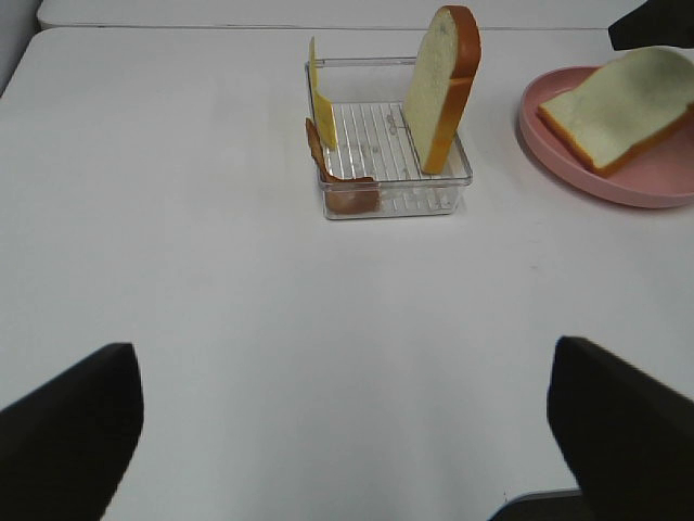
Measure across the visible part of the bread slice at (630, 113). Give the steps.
Physical size ≈ 9.9 cm
Opposite edges: (602, 67), (651, 147)
Apparent size = sqrt((651 - 602)^2 + (147 - 67)^2) = 94 px
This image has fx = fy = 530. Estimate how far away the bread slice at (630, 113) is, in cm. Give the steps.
Depth = focal length * physical size / apparent size = 530 * 9.9 / 94 = 55.8 cm
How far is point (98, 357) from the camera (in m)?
0.106
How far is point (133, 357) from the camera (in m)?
0.117
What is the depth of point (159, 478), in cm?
33.4
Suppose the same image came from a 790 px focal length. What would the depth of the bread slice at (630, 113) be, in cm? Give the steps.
Depth = focal length * physical size / apparent size = 790 * 9.9 / 94 = 83.2 cm
